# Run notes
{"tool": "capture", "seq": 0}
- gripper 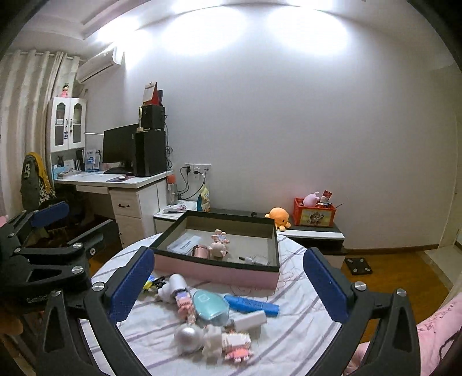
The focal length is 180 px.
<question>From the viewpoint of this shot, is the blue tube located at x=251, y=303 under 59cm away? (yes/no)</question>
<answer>Yes</answer>
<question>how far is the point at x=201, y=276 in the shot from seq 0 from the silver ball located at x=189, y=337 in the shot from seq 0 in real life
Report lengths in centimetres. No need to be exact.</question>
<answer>16cm</answer>
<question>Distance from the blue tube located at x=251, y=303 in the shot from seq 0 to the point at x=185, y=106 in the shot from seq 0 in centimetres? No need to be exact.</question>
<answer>156cm</answer>
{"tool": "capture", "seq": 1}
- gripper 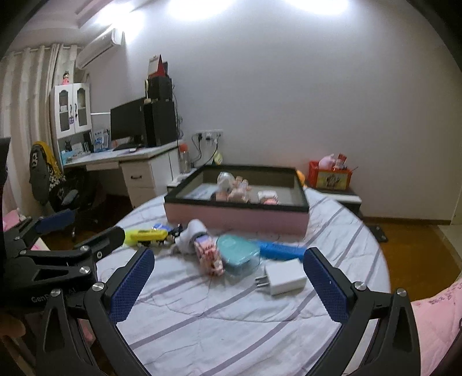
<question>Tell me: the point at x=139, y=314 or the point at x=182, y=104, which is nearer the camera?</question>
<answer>The point at x=139, y=314</answer>
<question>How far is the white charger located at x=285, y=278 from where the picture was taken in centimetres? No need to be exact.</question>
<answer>20cm</answer>
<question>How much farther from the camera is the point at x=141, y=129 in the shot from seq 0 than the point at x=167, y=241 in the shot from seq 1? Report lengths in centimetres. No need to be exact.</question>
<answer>90cm</answer>
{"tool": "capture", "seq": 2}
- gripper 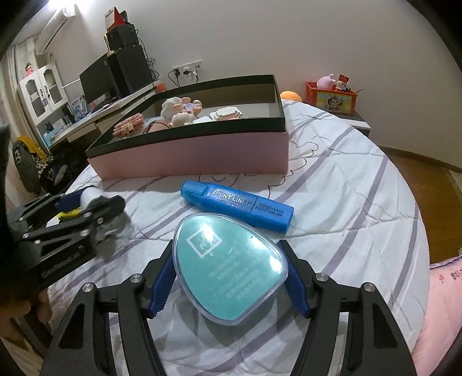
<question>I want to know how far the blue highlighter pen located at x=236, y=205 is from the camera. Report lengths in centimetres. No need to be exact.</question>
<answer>14cm</answer>
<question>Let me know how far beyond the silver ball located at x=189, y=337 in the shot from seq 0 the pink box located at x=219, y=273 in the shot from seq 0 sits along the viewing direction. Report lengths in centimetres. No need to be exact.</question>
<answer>15cm</answer>
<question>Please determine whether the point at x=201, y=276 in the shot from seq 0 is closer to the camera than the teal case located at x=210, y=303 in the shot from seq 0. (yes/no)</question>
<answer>No</answer>
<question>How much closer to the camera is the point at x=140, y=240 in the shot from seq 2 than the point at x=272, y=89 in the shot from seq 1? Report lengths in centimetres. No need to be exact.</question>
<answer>103cm</answer>
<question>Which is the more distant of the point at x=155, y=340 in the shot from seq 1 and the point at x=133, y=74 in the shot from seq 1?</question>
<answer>The point at x=133, y=74 in the shot from seq 1</answer>
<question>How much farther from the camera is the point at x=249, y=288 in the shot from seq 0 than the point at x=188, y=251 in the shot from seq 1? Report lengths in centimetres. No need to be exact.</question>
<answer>6cm</answer>
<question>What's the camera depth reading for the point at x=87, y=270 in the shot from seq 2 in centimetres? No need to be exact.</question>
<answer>13cm</answer>
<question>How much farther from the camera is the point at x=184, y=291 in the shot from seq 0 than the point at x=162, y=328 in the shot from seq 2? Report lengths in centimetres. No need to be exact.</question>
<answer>17cm</answer>
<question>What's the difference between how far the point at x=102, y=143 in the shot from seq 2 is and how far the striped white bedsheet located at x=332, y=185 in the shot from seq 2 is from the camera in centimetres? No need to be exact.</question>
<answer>9cm</answer>
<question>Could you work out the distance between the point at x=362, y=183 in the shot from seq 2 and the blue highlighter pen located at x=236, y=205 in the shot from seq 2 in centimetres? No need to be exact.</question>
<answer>13cm</answer>
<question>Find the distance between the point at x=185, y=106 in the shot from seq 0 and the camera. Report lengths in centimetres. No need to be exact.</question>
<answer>140cm</answer>
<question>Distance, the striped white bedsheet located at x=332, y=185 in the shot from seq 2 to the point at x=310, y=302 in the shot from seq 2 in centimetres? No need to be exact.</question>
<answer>12cm</answer>
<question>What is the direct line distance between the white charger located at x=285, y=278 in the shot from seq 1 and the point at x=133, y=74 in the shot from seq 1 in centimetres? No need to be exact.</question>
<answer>210cm</answer>
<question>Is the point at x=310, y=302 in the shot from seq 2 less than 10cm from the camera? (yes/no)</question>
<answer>Yes</answer>
